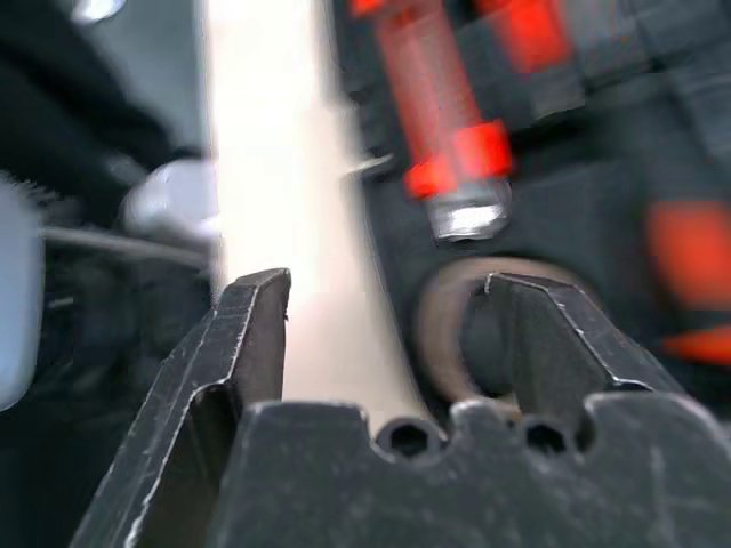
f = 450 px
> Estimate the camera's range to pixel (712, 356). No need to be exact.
It's roughly 0.12 m from the lens.
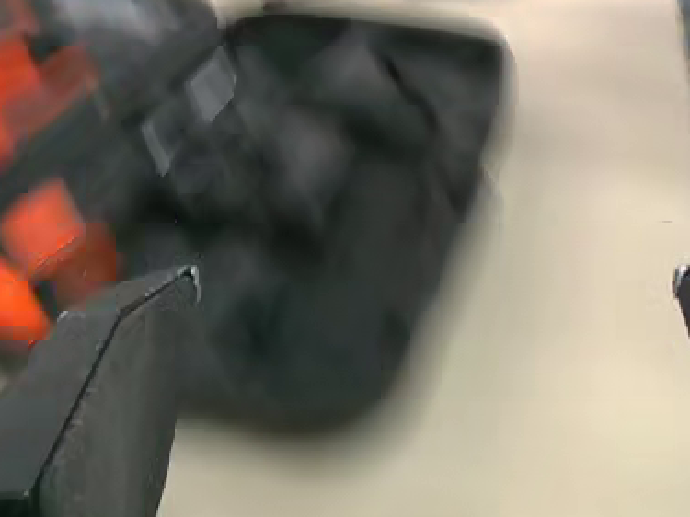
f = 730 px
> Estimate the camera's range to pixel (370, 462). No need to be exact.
It's roughly 0.18 m from the lens.
